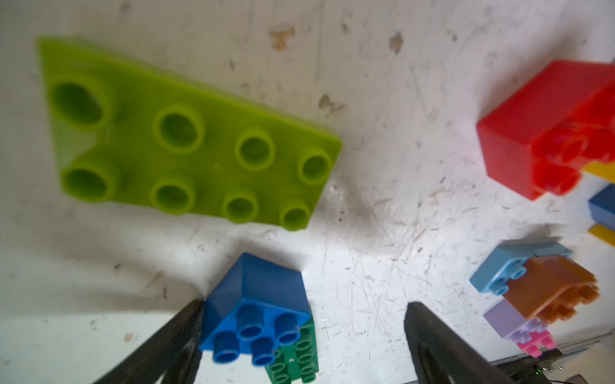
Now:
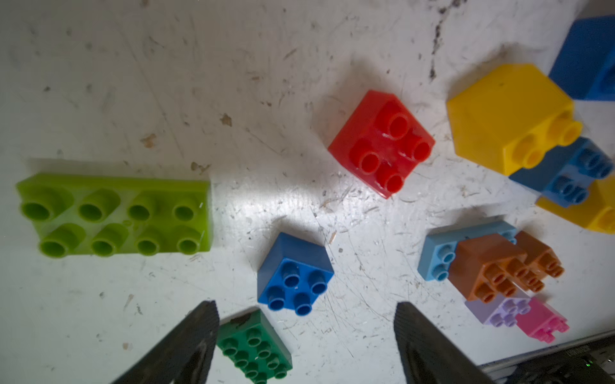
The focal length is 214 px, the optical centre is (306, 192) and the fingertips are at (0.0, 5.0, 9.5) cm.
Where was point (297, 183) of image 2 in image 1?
[424, 160]
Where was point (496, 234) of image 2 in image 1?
[558, 255]
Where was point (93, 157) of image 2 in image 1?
[183, 38]
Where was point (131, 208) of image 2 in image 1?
[245, 140]
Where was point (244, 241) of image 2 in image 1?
[333, 222]
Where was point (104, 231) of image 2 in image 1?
[185, 170]
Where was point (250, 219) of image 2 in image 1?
[352, 195]
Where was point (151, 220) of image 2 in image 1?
[265, 167]
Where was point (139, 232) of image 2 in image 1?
[236, 183]
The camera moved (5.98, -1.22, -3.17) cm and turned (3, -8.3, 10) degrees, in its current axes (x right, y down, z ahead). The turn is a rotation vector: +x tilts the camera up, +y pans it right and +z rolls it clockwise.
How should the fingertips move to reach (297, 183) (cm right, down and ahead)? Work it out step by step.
Same point in image 1: (424, 160)
Lens distortion: small
Without the rotation = (424, 160) rotated by (-3, 8.3, -10) degrees = (459, 144)
Parallax in x = 459 - 297 = 162 px
Pixels from centre = 459 - 306 = 153 px
Depth = (focal length · move right - pixels from centre · move ahead) / parallax = (214 · 5.98 - 153 · (-3.17)) / 162 = (1279.72 - (-485.01)) / 162 = 1764.73 / 162 = 10.9 cm
Right of the camera = (x - centre x) · depth / focal length = (297 - 306) · 10.9 / 214 = -0.5 cm
Down from the camera = (y - centre y) · depth / focal length = (183 - 192) · 10.9 / 214 = -0.5 cm
From the fingertips = (right, down, depth) - fingertips = (-0.5, -0.5, 10.9) - (0.0, 5.0, 9.5) = (-0.5, -5.5, 1.4) cm
Between the fingers? no
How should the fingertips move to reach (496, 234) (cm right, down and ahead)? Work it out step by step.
Same point in image 1: (558, 255)
Lens distortion: small
Without the rotation = (558, 255) rotated by (-3, 8.3, -10) degrees = (663, 224)
Parallax in x = 663 - 496 = 167 px
Pixels from centre = 663 - 306 = 357 px
Depth = (focal length · move right - pixels from centre · move ahead) / parallax = (214 · 5.98 - 357 · (-3.17)) / 167 = (1279.72 - (-1131.69)) / 167 = 2411.41 / 167 = 14.4 cm
Right of the camera = (x - centre x) · depth / focal length = (496 - 306) · 14.4 / 214 = 12.8 cm
Down from the camera = (y - centre y) · depth / focal length = (234 - 192) · 14.4 / 214 = 2.8 cm
From the fingertips = (right, down, depth) - fingertips = (12.8, 2.8, 14.4) - (0.0, 5.0, 9.5) = (12.8, -2.2, 4.9) cm
Between the fingers? no
